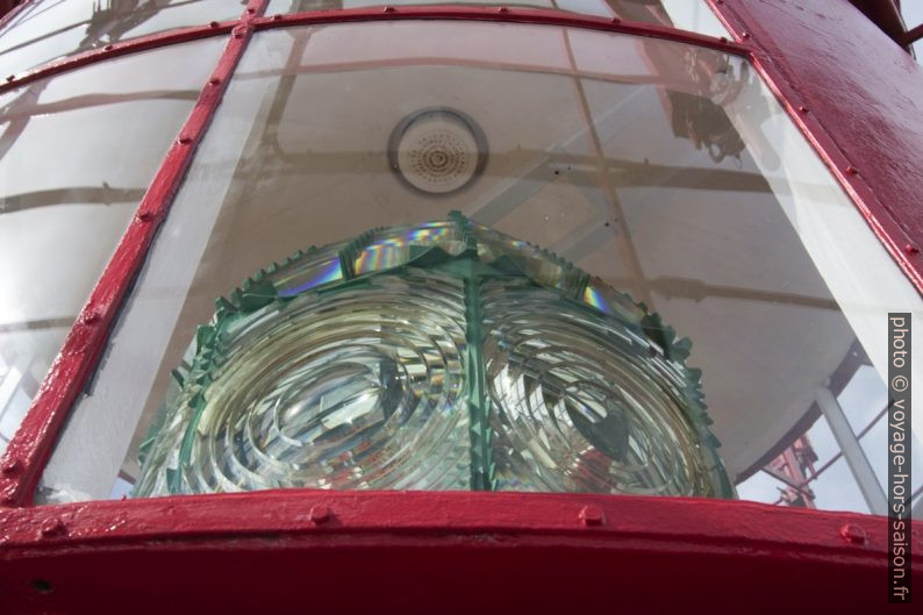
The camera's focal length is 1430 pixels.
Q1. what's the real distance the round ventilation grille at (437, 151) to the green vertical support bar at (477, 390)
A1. 175.0 centimetres

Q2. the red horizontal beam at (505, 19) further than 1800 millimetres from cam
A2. yep

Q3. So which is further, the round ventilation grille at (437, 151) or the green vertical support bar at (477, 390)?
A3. the round ventilation grille

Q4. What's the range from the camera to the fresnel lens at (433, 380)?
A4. 210.1 centimetres

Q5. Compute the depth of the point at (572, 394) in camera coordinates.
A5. 214.5 centimetres

